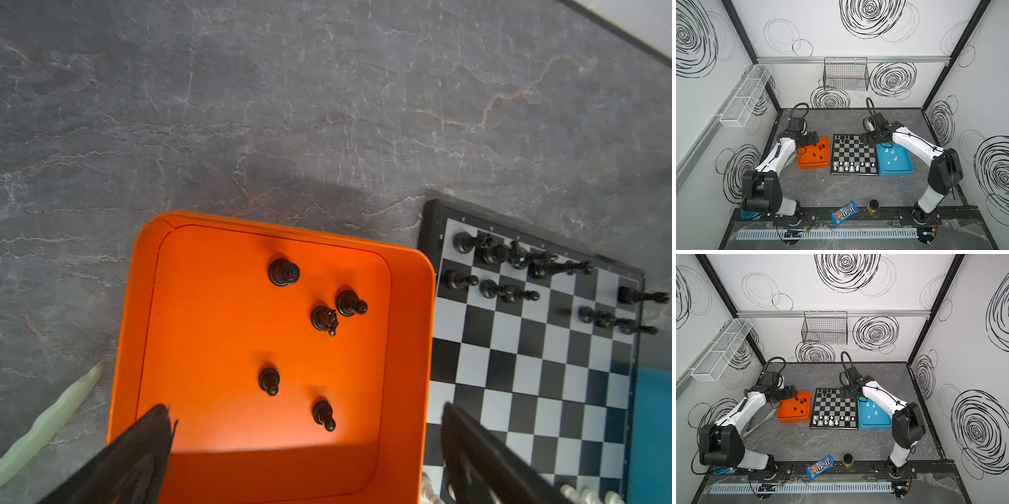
You're trying to reach the pale green pod at pixel <37, 432>. Move left or right? Answer: left
You're trying to reach the knight at pixel <323, 318>. Move left or right? Answer: right
How far past the fingertips, in the pointing direction, is the knight at pixel <323, 318> in inches? Digits only. Answer: 4.1
how far ahead along the gripper direction is the pale green pod at pixel <37, 432>
Give it in inches. Digits only. Answer: 1.4
gripper cam: up or down to line up with the pale green pod at pixel <37, 432>? Answer: down
